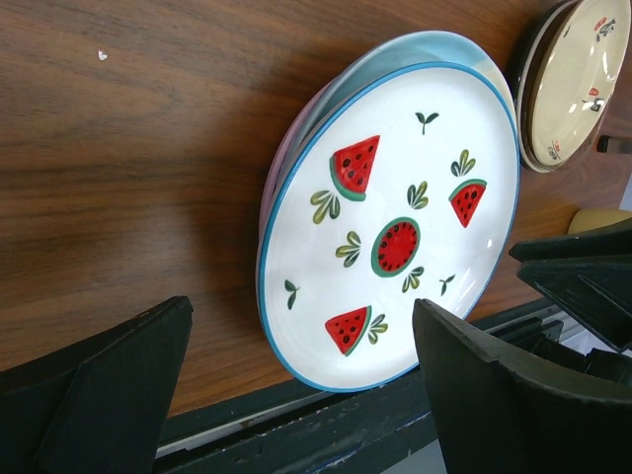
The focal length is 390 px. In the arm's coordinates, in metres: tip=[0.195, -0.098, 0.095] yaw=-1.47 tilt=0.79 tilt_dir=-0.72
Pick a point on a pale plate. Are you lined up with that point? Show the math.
Pale plate: at (308, 286)
Where the gripper would land, going straight down: (253, 270)
Offset right in the picture ≈ 0.035 m
Offset up in the picture ≈ -0.021 m
Picture right, in the arm's axes = (cos(yaw), sin(yaw)) = (cos(-1.47), sin(-1.47)) = (0.101, -0.995)
Picture up, in the arm's axes = (-sin(yaw), cos(yaw)) = (0.995, 0.101)
Move = offset right × picture right + offset up × picture up = 0.035 × (0.101, -0.995) + (-0.021) × (0.995, 0.101) = (-0.017, -0.037) m
Target = tip + move = (0.195, -0.098) + (-0.017, -0.037) = (0.178, -0.135) m
Distance to move = √((-0.017)² + (-0.037)²) = 0.041 m
Lined up (within 0.02 m)? 0.041 ≥ 0.02, so no
